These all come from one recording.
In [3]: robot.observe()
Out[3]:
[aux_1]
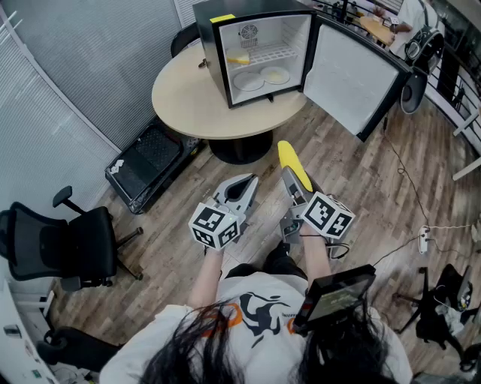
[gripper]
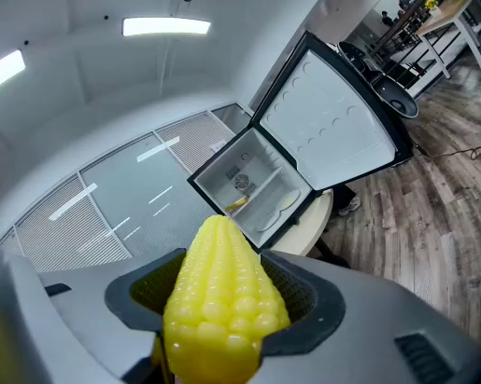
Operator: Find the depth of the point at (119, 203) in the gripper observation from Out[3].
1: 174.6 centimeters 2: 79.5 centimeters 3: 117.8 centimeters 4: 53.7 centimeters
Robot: 3: 117.8 centimeters
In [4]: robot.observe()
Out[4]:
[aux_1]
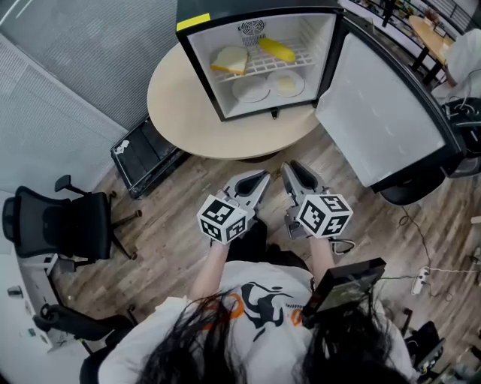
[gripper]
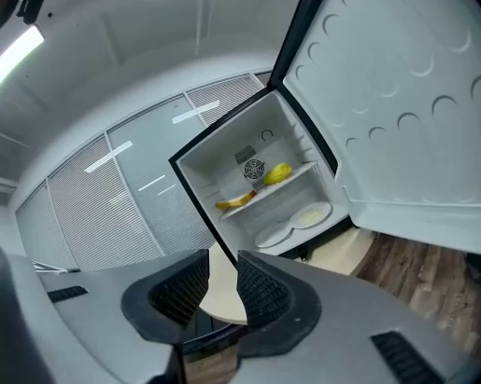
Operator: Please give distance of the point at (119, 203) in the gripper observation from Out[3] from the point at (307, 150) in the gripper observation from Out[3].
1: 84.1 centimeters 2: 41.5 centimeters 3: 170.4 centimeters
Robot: 3: 170.4 centimeters
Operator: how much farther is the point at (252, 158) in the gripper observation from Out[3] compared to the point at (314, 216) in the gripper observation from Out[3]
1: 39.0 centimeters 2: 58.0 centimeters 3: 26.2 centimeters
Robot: 3: 26.2 centimeters
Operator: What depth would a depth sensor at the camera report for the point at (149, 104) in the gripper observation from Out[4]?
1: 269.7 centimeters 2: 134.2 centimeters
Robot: 2: 134.2 centimeters
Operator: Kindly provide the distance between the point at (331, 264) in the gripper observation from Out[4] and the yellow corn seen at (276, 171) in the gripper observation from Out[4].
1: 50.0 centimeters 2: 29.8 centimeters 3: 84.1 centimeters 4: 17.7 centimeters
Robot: 2: 29.8 centimeters
